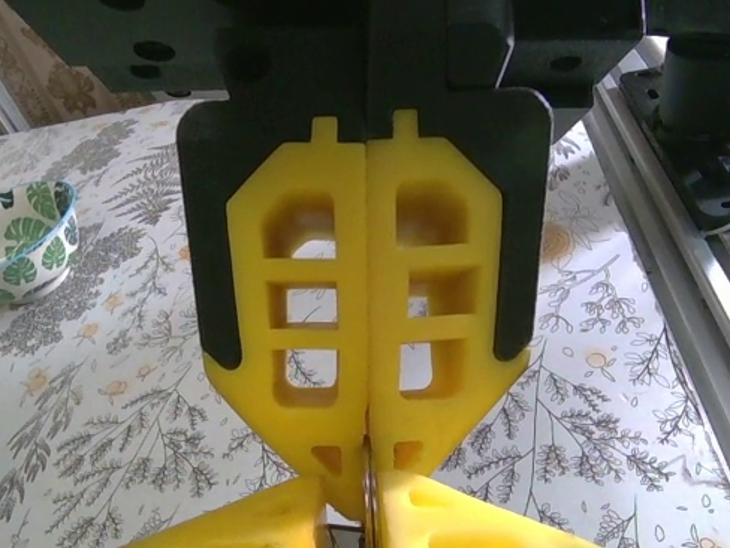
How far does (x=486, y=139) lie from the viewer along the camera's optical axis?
8.3 centimetres

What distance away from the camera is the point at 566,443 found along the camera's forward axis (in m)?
0.257

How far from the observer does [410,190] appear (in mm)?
86

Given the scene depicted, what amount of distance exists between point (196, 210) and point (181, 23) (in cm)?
2.9

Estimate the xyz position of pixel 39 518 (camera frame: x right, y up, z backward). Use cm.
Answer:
(-16.4, -12.4, -28.2)

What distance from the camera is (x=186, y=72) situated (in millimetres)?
101

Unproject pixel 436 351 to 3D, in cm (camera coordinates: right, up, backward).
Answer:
(1.2, -1.3, -9.7)

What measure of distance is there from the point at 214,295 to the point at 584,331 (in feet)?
0.842

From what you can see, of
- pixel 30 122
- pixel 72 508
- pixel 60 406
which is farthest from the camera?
pixel 30 122

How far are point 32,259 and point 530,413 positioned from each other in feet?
1.103

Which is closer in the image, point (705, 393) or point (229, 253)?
point (229, 253)

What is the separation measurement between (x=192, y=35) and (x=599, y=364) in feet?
0.832

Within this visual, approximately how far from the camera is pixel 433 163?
83mm

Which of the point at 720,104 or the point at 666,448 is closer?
the point at 666,448

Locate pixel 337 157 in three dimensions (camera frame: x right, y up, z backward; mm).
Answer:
(-4, 16, -83)

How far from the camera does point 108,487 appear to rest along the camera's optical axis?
0.948 ft

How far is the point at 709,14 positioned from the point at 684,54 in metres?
0.042

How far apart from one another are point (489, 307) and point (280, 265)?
3.2 centimetres

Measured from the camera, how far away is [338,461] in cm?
9.4

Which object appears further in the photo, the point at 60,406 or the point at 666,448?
the point at 60,406

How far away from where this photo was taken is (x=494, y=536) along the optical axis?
7.1cm

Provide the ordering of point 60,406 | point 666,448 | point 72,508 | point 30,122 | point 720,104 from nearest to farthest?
1. point 666,448
2. point 72,508
3. point 60,406
4. point 720,104
5. point 30,122

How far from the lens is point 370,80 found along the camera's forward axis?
0.265ft
